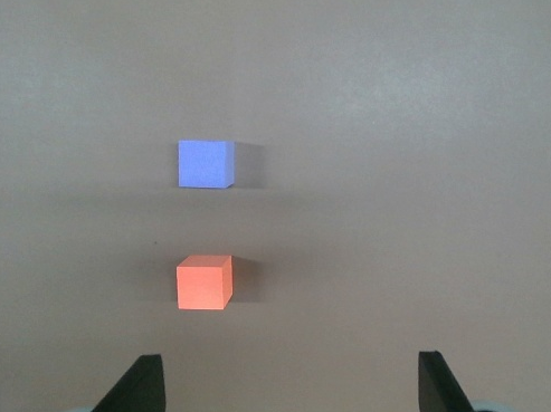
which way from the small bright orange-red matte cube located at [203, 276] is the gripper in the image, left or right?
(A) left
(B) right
B
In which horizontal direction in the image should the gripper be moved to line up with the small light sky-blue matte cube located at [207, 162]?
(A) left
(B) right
A
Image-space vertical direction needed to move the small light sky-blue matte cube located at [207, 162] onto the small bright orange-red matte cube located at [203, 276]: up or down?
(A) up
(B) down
B
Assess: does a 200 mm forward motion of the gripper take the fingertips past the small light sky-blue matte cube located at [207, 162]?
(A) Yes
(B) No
B
